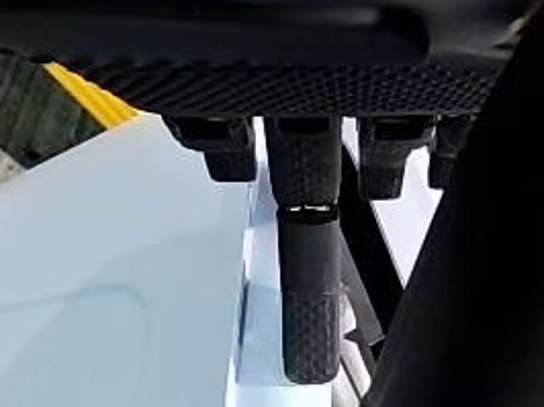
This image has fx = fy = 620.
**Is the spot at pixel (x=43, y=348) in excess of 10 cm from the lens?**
Yes

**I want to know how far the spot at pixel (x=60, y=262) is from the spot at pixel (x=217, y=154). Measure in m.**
0.133 m

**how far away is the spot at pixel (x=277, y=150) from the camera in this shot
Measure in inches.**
6.1 in

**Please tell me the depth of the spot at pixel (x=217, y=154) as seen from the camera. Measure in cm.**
15.7 cm

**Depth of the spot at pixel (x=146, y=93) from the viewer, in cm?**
8.2 cm

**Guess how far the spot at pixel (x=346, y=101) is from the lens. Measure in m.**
0.077 m

